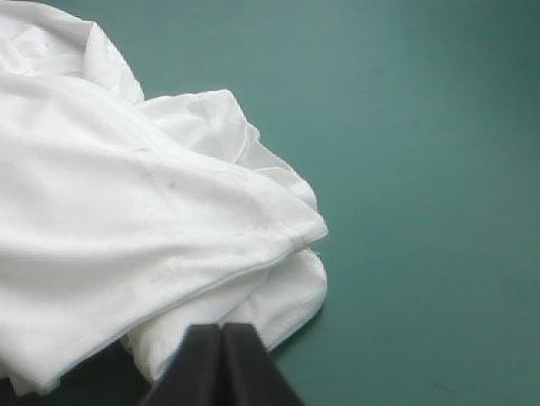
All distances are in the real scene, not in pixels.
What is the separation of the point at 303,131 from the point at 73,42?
0.21 m

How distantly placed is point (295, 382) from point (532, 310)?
129 mm

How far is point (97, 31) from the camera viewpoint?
0.49m

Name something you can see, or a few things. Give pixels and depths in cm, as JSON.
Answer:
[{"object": "T-shirt", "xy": [65, 199], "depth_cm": 28.6}]

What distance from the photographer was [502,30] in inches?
22.85

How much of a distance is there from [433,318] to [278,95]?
8.66 inches

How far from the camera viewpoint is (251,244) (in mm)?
281

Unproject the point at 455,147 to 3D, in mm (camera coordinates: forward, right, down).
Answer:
(425, 124, -38)

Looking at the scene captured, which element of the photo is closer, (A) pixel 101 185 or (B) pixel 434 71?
(A) pixel 101 185

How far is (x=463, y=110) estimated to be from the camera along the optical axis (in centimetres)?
46.3

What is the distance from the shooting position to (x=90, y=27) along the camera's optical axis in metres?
0.49

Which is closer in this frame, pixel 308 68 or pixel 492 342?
pixel 492 342

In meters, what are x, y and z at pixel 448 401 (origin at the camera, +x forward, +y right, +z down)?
(0.273, 0.077, 0.086)

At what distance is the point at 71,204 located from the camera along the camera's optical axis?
0.28 m

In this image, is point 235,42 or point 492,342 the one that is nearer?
point 492,342

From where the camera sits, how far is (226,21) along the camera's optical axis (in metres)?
0.56

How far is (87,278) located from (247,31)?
351 mm

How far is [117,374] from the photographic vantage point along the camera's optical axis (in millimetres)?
267
